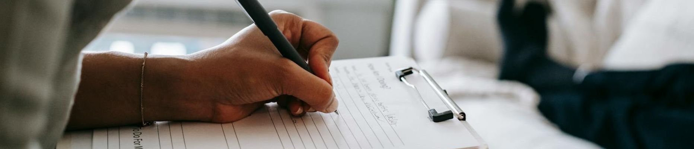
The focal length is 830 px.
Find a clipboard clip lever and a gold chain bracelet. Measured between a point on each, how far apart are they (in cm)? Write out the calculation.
Clipboard clip lever: at (438, 93), depth: about 74.6 cm
Gold chain bracelet: at (143, 94), depth: about 66.8 cm
Difference in the image plane: about 24.8 cm
Depth difference = 74.6 - 66.8 = 7.8 cm
Total distance = sqrt(difference in the image plane^2 + depth difference^2) = sqrt(24.8^2 + 7.8^2) = 26.0 cm
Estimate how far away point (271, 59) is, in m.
0.678
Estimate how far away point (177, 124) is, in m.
0.676
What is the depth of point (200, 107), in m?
0.675
